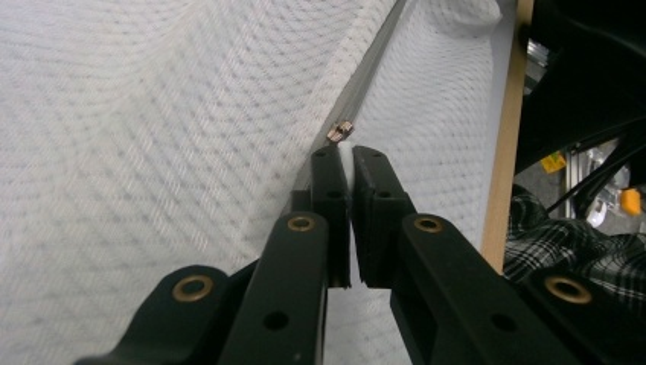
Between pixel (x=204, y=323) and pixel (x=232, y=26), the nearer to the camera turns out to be pixel (x=204, y=323).
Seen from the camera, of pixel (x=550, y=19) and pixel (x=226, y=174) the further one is pixel (x=550, y=19).
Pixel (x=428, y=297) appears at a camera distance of 6.1 cm.
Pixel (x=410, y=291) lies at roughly 7.5 cm from the camera.
